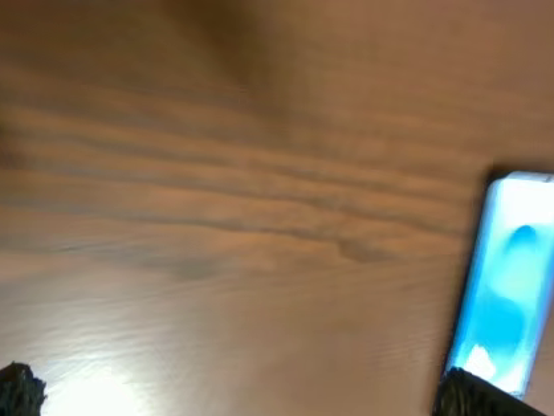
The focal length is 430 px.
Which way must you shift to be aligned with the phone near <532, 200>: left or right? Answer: Going by the photo, right.
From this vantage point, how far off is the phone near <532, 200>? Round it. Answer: It's roughly 0.25 m from the lens.
